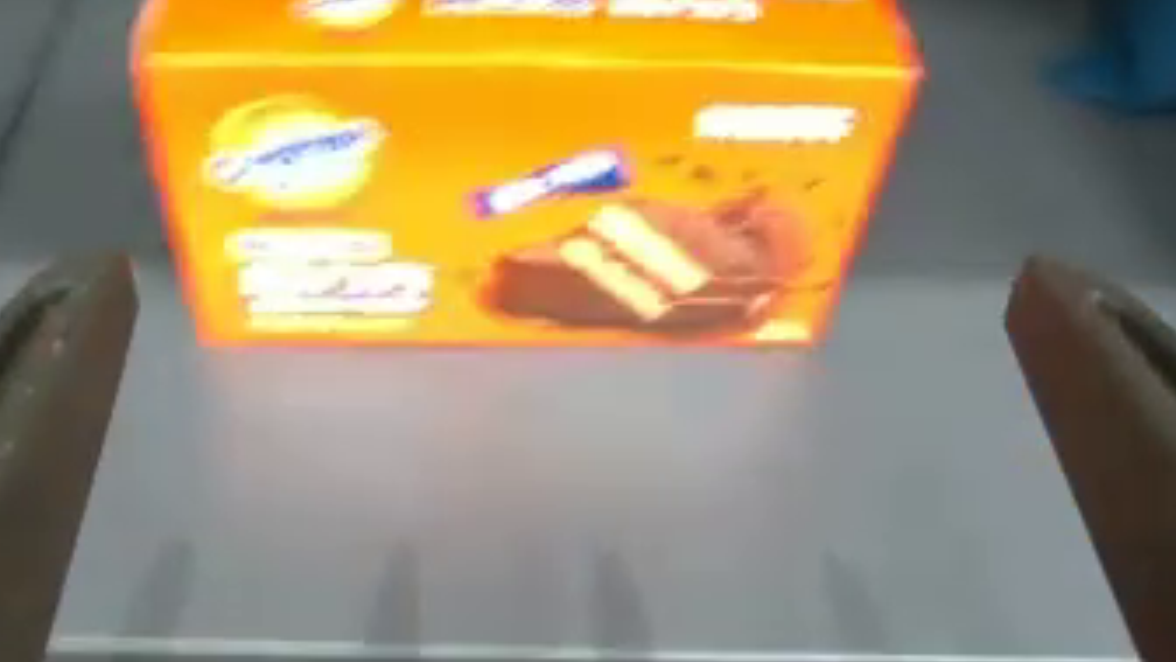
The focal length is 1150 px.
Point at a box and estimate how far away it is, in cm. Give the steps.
Location: (498, 155)
Edges: (147, 149), (886, 156)
Size in pixels = sqrt((886 - 147)^2 + (156 - 149)^2) = 739 px
Actual size: about 17.6 cm
Distance from the camera = focal length * actual size / size in pixels = 1150 * 17.6 / 739 = 27.4 cm
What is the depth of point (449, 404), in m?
0.316
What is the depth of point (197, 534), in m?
0.286
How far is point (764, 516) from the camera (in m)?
0.298
